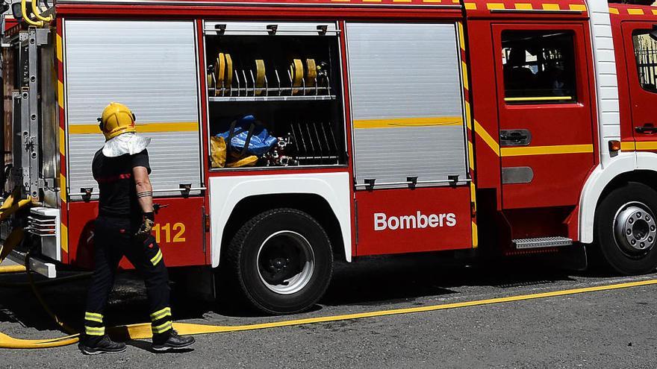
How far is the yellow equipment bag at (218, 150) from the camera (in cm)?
758.2
